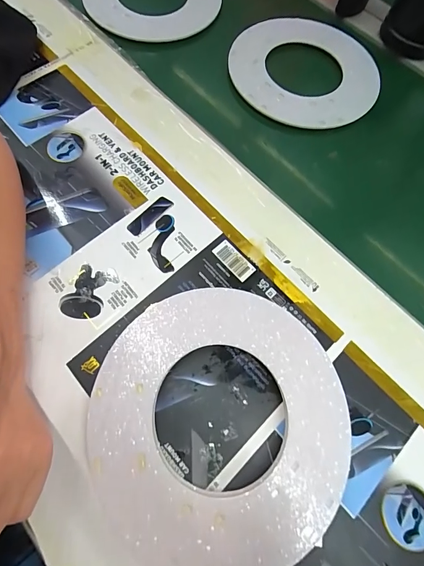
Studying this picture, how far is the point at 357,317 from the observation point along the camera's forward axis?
1.090 feet

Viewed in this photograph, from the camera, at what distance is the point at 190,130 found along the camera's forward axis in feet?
1.209

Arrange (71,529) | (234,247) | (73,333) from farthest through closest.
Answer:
(234,247), (73,333), (71,529)

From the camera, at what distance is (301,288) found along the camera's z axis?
0.337 metres

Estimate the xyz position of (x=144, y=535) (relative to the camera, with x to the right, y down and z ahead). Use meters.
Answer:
(-0.047, 0.168, 0.259)

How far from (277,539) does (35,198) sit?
35.0 centimetres

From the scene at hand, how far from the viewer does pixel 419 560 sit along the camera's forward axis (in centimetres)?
28.4

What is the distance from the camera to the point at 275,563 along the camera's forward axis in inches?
10.14

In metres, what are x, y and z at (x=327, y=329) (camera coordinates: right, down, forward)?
(0.103, 0.039, 0.326)

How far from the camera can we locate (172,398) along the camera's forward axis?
0.298m

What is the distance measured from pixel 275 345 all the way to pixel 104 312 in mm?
152

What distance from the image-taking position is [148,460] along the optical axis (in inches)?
10.57

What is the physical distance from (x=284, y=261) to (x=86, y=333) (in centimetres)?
19.5

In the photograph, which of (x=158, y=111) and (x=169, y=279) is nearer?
(x=169, y=279)

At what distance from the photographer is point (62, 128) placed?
36.4cm

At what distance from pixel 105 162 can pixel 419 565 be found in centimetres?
42.5

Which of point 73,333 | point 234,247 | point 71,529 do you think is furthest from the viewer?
point 234,247

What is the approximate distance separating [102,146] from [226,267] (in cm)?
19.3

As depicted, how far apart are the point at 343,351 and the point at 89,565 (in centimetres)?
24.6

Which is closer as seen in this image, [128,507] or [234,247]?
[128,507]

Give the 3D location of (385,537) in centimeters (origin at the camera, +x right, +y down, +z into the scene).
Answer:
(12.5, 18.2, 28.6)

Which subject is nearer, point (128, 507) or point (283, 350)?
point (128, 507)

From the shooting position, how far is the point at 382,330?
13.04 inches
